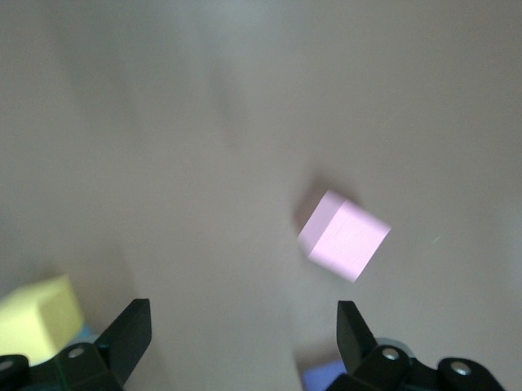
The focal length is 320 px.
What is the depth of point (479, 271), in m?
0.409
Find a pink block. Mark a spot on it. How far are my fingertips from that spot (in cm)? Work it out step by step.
Where the fingertips would meet: at (243, 318), depth ≈ 16.4 cm
Pink block: at (341, 236), depth ≈ 31.7 cm
Forward = object depth - fingertip depth = 31.7 - 16.4 = 15.3 cm
Right of the fingertips ≈ 8.8 cm
Down from the fingertips ≈ -2.4 cm
Straight-line distance = sqrt(forward^2 + right^2 + down^2) = sqrt(15.3^2 + 8.8^2 + (-2.4)^2) = 17.8 cm
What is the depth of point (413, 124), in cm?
36.8
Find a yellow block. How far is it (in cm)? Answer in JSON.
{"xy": [41, 315], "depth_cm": 31.8}
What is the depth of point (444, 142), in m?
0.375
